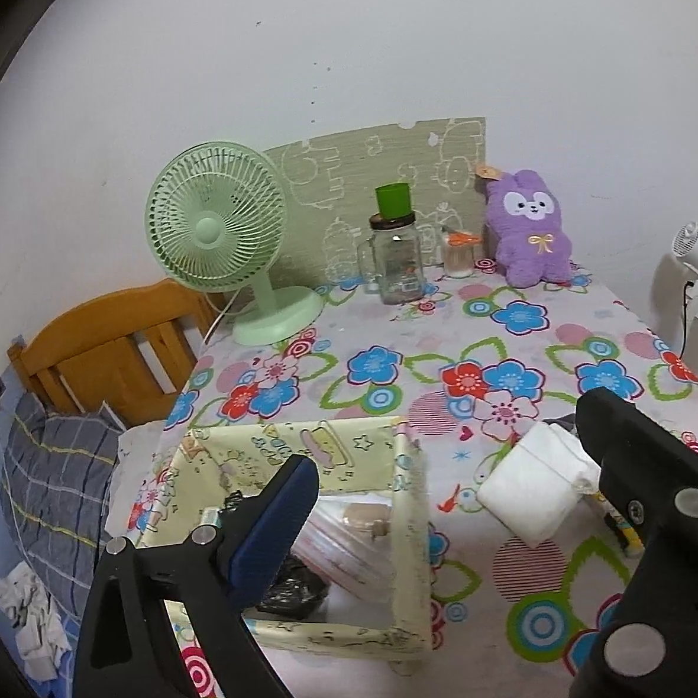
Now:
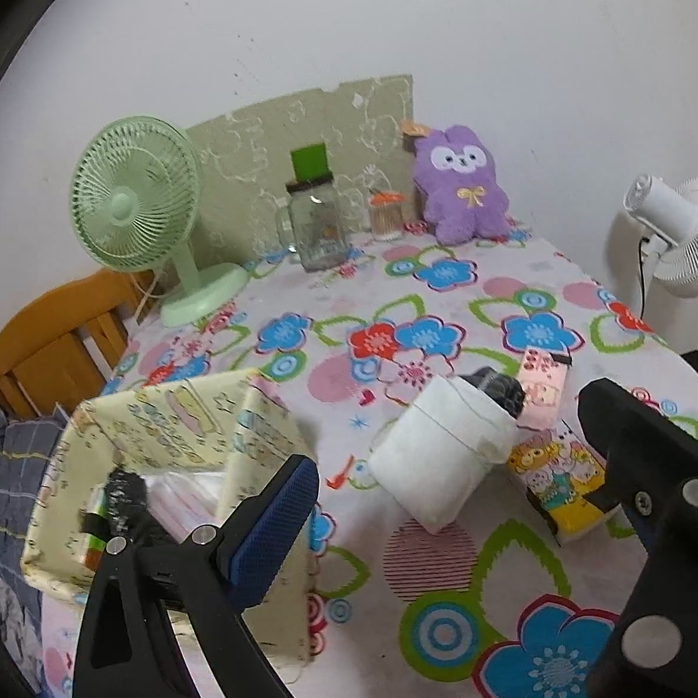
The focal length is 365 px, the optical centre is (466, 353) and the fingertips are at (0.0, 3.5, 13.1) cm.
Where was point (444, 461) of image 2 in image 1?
[546, 492]
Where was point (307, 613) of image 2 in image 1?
[429, 615]
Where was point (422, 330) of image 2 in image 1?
[507, 373]
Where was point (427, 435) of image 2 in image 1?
[532, 470]
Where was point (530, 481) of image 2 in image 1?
[609, 507]
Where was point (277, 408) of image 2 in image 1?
[415, 449]
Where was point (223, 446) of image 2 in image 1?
[350, 477]
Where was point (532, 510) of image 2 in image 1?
[607, 529]
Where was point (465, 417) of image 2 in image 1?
[564, 456]
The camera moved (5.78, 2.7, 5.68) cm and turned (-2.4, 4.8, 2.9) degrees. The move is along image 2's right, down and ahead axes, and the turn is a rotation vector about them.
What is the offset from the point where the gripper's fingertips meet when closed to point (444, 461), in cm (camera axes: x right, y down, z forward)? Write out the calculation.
In image 1: (546, 492)
Lens distortion: too large to triangulate
Depth ≈ 21.0 cm
Right of the camera ≈ -1.3 cm
Down from the camera ≈ 6.4 cm
Offset = (right, down, depth) − fingertips = (-1.3, 6.4, 21.0) − (0.0, 3.5, 13.1) = (-1.3, 2.9, 7.9) cm
Would the fingertips close on that exact spot? no
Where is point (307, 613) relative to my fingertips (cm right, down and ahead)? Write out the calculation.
In image 1: (429, 615)
Lens distortion: too large to triangulate
Depth ≈ 15.8 cm
Right of the camera ≈ -9.3 cm
Down from the camera ≈ 15.2 cm
Offset = (right, down, depth) − fingertips = (-9.3, 15.2, 15.8) − (0.0, 3.5, 13.1) = (-9.3, 11.7, 2.7) cm
Would the fingertips close on that exact spot? no
